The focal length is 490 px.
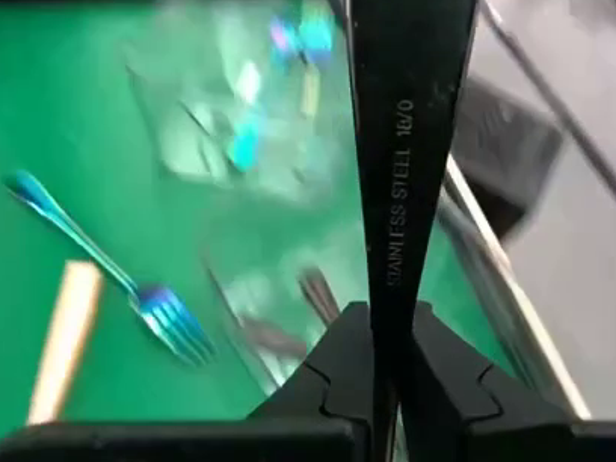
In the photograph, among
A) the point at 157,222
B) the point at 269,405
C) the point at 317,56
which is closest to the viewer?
the point at 269,405

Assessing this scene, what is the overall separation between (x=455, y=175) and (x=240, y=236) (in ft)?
0.673

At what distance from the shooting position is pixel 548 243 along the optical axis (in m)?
1.516

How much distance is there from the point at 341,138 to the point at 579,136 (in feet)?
5.593

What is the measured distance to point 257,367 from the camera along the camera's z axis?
345mm

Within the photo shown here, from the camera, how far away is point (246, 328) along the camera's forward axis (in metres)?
0.358

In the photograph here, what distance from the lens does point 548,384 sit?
1.159ft

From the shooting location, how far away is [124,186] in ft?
1.308

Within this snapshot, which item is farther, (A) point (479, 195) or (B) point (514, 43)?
(B) point (514, 43)

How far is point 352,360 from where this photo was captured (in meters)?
0.075

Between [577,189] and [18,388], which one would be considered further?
[577,189]

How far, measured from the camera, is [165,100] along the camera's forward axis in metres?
0.448

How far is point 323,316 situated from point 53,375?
7.19 inches

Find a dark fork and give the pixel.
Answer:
(399,133)

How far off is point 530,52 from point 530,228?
0.940 meters

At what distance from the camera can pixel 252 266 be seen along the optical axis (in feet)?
1.265

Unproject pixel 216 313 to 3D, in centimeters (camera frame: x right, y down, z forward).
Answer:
(-6.6, 6.0, 36.1)

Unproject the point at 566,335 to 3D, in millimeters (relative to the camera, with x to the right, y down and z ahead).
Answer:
(742, 301, 1346)
